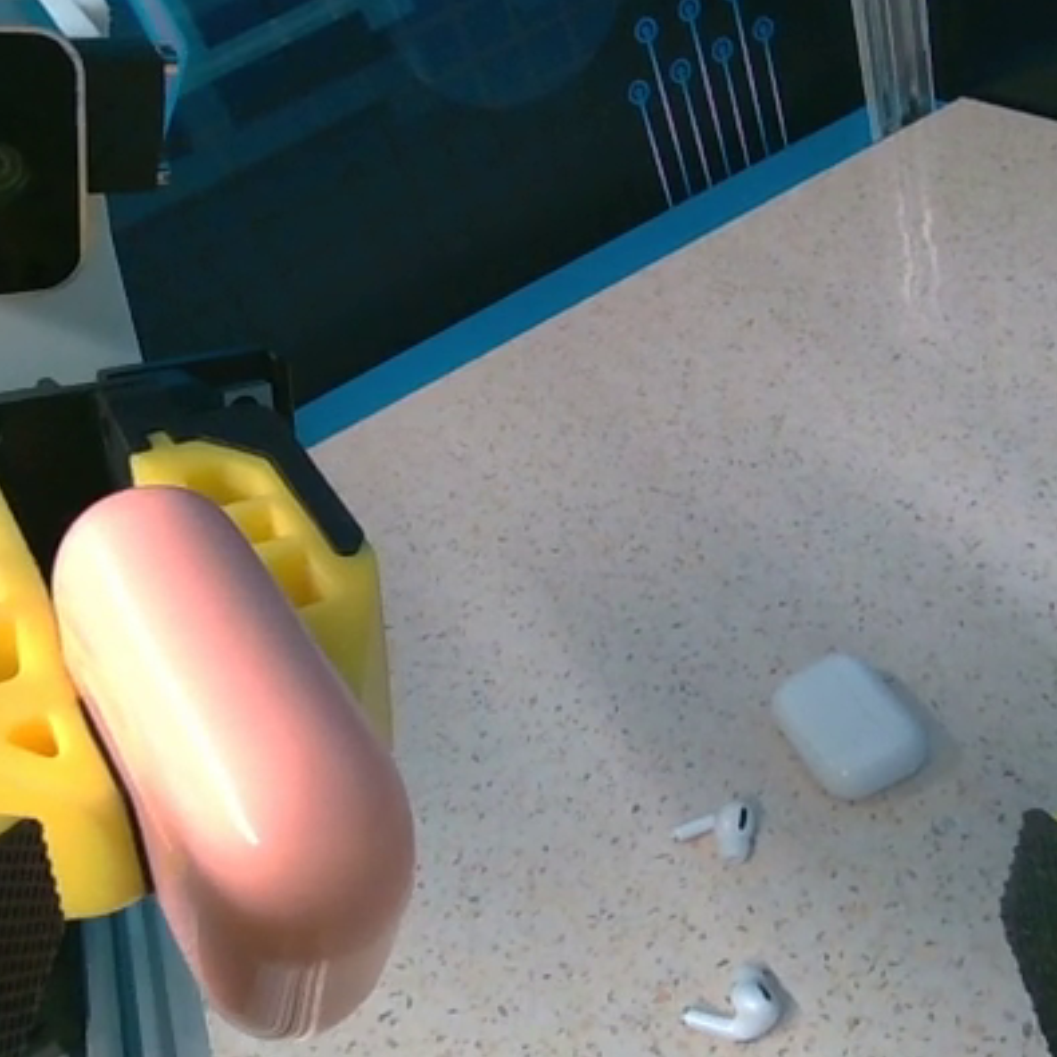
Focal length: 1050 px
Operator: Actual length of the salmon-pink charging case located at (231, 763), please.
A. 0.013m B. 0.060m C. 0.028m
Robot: B.
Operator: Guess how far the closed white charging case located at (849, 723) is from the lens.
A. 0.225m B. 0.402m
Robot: B.
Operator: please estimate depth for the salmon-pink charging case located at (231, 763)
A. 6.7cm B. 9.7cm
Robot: B.
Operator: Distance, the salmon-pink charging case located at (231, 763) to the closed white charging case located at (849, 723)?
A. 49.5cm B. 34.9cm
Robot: B.
